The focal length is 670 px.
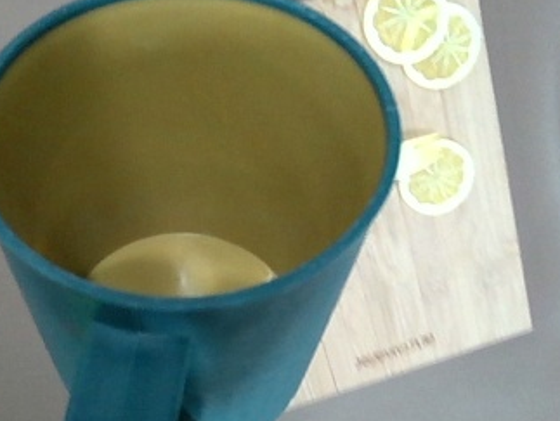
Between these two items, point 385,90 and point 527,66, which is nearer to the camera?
point 385,90

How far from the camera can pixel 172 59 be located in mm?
158

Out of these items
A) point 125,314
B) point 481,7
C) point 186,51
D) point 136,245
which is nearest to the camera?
point 125,314

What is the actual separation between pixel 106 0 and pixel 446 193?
0.437 meters

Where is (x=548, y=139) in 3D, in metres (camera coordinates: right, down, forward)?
(0.205, -0.054, 0.560)

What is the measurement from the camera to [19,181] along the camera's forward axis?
0.474 ft

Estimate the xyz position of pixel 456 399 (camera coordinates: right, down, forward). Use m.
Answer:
(0.159, 0.173, 0.636)

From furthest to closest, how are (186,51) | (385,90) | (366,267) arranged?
(366,267) → (186,51) → (385,90)

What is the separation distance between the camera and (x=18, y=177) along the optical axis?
14.4 centimetres

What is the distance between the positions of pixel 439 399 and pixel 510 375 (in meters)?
0.067

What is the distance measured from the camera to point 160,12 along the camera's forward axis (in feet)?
0.488

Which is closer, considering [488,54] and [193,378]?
[193,378]

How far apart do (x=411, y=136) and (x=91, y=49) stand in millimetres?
404

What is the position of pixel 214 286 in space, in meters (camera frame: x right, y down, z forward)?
(-0.021, 0.024, 0.205)

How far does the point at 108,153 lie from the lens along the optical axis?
173mm

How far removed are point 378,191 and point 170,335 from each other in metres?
0.046

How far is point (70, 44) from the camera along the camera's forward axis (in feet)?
0.466

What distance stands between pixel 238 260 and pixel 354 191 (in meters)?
0.067

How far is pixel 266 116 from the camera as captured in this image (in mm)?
167

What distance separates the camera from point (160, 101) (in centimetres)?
16.7

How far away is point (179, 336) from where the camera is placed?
0.365ft

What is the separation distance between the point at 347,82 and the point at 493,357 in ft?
1.753

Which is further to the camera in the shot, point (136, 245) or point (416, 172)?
point (416, 172)
